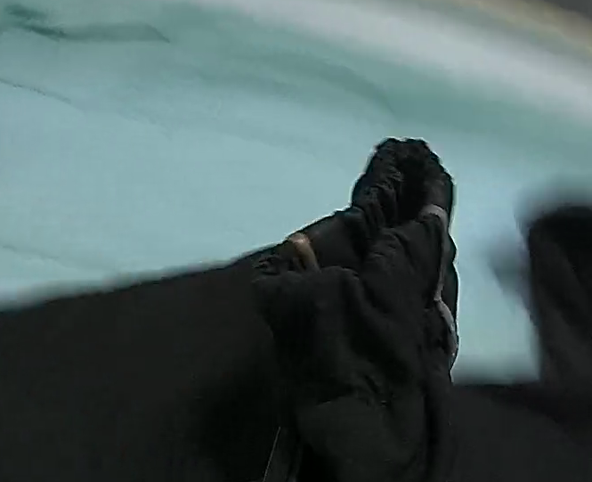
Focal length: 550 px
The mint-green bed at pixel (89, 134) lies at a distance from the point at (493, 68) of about 649 millimeters.
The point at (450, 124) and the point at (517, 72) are 189 millimeters apart.
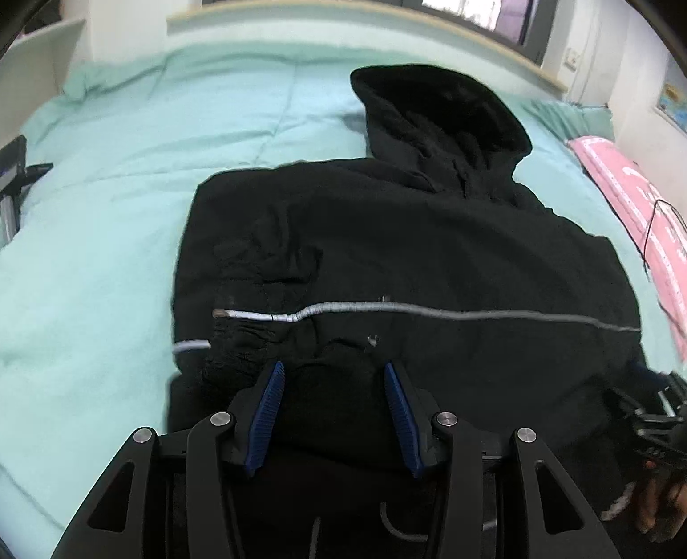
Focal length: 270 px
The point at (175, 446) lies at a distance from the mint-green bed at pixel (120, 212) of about 246 millimeters.
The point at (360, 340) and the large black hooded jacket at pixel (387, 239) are 62 millimeters apart.
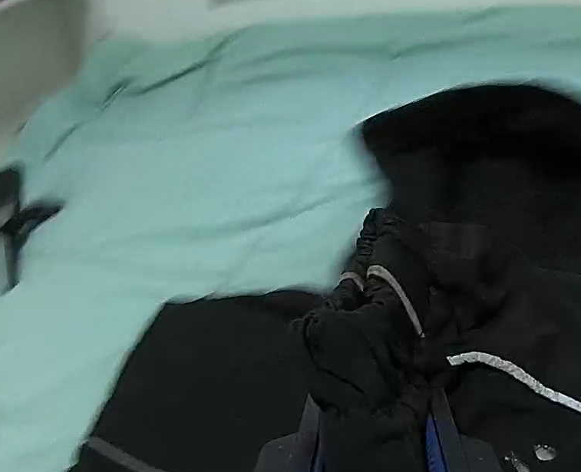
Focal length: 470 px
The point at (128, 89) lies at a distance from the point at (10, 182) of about 435 millimeters.
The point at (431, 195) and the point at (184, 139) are 487 millimeters apart.
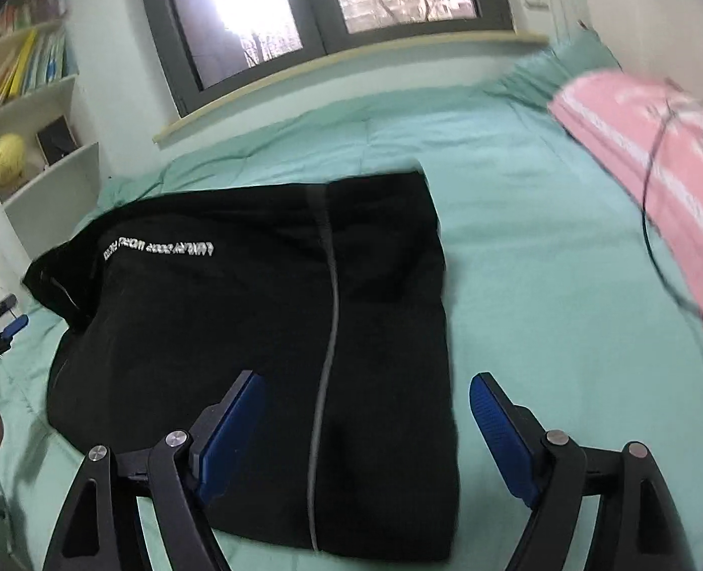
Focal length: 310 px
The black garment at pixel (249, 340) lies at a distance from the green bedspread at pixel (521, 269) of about 249 millimeters.
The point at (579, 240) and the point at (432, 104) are 596 millimeters apart.
